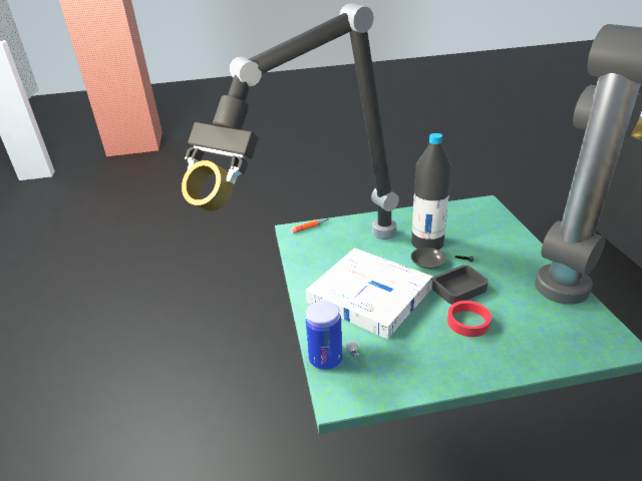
### What's the distance to the bottle @ (431,195) from the camera position? In metres, please.
1.27 m

### Need the closer of the spot at pixel (329,34) and the bowl @ (427,258) to the camera.
The spot at pixel (329,34)

### How far back from the lens is the spot at pixel (582,235)? In metres, please.
1.09 m

### How far away does the tray @ (459,284) sit from the point where this was shot? In metres, please.
1.24 m

### How far off is the spot at pixel (455,208) from the bowl @ (427,258)? In metres, please.
0.28 m

### Compare the depth of the spot at pixel (455,208) and the spot at pixel (382,272); which is closer to the camera?
The spot at pixel (382,272)

### I want to know how far the spot at pixel (129,478) is from the camera. In metres, please.
1.57 m

### For the log: distance between the spot at pixel (329,34) and the spot at pixel (129,478)? In metres, please.
1.41 m

